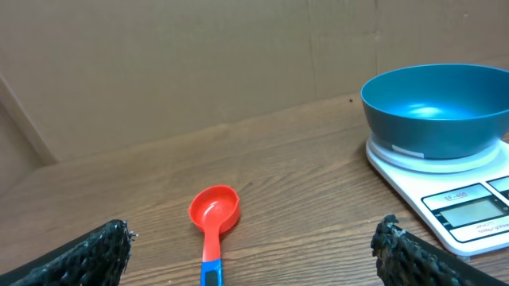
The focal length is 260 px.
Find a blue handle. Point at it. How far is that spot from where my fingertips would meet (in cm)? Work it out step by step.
Where the fingertips would meet: pixel (253, 235), depth ≈ 9.5 cm
Blue handle: pixel (211, 266), depth ≈ 26.5 cm
Ahead = object depth - fingertip depth = 26.5 - 9.5 = 17.0 cm
Right of the fingertips ≈ -4.5 cm
Down from the fingertips ≈ 9.3 cm
Total distance = √(ahead² + right² + down²) = √(17.0² + (-4.5)² + 9.3²) = 19.9 cm
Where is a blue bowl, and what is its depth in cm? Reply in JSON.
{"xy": [437, 104], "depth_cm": 37.3}
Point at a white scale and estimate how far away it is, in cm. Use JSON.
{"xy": [455, 189], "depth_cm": 27.4}
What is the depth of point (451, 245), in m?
0.232
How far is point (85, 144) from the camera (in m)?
0.619
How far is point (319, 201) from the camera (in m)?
0.335
